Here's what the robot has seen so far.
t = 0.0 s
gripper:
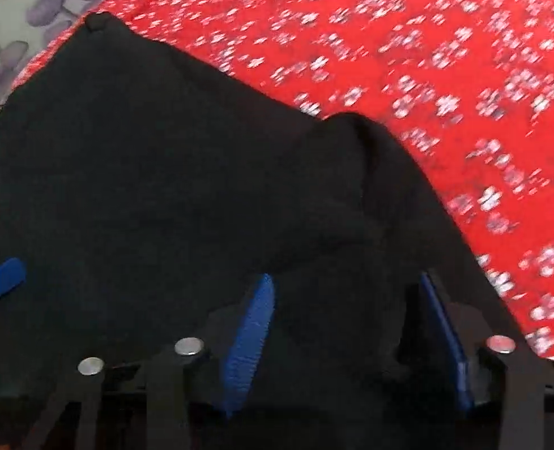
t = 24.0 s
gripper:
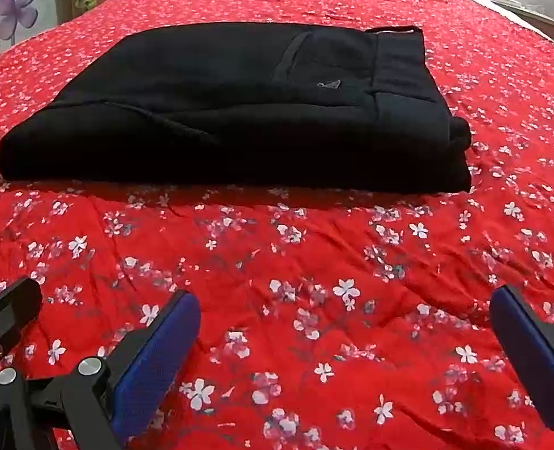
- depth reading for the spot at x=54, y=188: 186 mm
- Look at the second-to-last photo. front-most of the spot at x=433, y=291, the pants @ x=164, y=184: the spot at x=433, y=291
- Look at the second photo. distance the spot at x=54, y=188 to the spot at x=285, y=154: 147 mm
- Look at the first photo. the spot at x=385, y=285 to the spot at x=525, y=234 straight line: 59 mm
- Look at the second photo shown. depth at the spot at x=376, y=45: 250 mm
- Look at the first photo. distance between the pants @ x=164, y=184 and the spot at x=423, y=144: 115 mm
